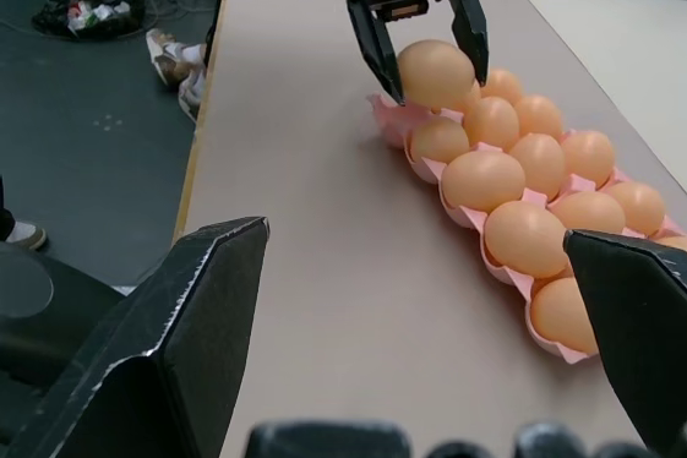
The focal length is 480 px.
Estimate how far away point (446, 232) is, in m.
0.31
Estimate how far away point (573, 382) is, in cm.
24.4
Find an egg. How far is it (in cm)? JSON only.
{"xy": [523, 235], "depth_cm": 25.1}
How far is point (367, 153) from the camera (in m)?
0.34
